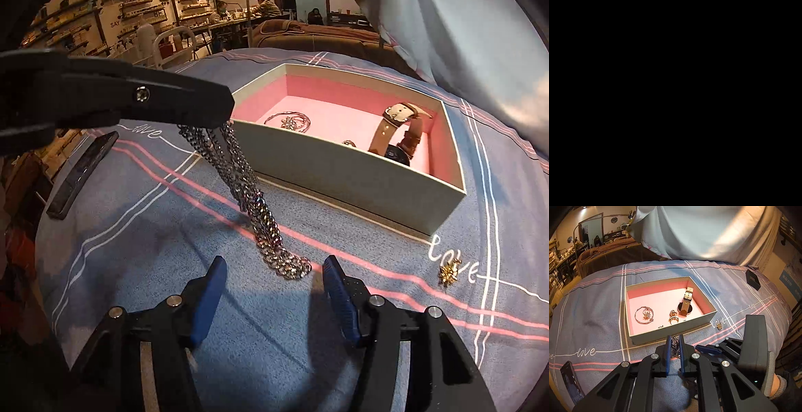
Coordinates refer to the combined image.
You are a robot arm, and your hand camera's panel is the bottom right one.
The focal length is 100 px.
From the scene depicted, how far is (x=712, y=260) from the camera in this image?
0.512 metres

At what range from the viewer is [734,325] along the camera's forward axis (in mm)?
266

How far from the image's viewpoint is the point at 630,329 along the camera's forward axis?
179mm

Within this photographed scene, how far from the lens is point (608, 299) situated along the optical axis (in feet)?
0.836

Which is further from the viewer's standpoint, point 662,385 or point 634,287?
point 634,287

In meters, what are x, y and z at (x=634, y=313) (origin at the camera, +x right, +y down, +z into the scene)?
(-0.108, 0.000, 0.242)

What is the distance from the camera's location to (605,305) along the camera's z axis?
24.0cm

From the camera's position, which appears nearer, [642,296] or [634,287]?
[634,287]

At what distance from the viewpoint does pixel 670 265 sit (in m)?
0.402

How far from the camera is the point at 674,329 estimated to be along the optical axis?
19.7cm

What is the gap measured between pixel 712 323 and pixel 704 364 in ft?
0.653

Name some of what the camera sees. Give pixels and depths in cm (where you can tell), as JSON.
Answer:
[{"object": "silver chain necklace", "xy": [675, 345]}, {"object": "big pale pillow", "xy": [707, 229]}, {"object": "watch", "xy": [686, 304], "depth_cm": 23.1}, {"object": "thin bangle", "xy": [635, 315]}, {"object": "open box", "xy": [674, 328], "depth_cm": 19.6}, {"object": "small black box", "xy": [753, 280], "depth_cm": 41.5}]

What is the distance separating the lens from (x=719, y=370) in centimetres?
6.4

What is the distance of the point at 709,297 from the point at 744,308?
16.0 cm

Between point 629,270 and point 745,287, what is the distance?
587 mm

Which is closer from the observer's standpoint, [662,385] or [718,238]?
[662,385]

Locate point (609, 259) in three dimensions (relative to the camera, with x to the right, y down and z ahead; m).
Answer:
(-0.686, -0.549, 0.723)

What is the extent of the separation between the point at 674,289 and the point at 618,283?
210 millimetres
